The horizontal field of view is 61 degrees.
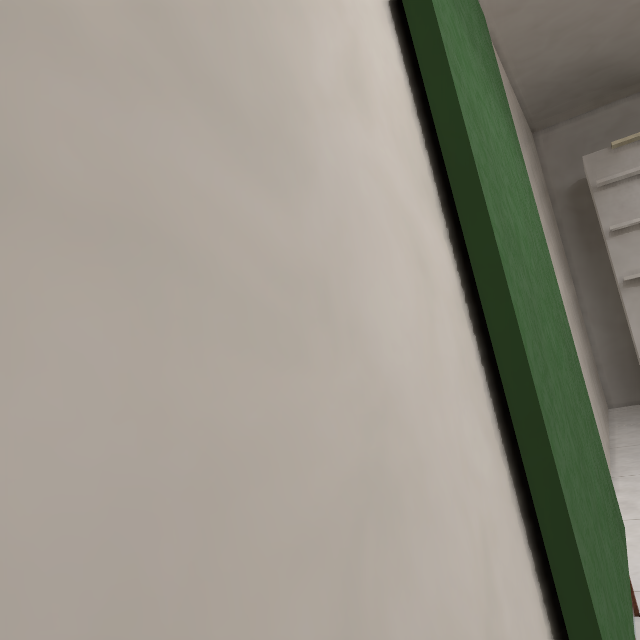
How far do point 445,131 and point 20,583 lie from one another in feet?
3.668

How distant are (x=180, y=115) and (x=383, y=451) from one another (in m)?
0.397

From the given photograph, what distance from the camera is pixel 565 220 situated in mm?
6036

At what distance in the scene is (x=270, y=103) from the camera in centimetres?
56.8

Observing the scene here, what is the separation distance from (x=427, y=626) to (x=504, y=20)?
4.118 metres

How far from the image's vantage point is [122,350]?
1.048 ft

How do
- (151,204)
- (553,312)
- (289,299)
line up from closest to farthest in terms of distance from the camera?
(151,204), (289,299), (553,312)

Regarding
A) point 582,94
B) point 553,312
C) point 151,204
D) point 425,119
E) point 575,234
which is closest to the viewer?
point 151,204

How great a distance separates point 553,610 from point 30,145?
50.69 inches

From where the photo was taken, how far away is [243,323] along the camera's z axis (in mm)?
431

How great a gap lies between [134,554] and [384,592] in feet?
1.033

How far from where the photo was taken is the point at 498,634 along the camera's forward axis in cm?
79.3

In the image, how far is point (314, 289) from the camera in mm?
552

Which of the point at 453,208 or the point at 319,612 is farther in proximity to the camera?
the point at 453,208

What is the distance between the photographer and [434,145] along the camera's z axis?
1.252 metres

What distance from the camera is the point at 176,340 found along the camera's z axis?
1.183ft

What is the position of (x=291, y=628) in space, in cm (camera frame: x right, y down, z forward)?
(-2.1, 22.3, 39.1)

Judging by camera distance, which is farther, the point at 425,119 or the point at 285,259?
the point at 425,119

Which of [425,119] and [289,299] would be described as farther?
[425,119]

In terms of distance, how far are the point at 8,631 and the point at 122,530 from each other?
6.8 cm

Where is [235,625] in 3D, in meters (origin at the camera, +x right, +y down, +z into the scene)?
(-0.054, 0.194, 0.344)

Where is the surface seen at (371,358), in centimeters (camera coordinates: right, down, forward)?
(6.0, 4.5, 63.5)

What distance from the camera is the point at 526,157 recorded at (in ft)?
13.727
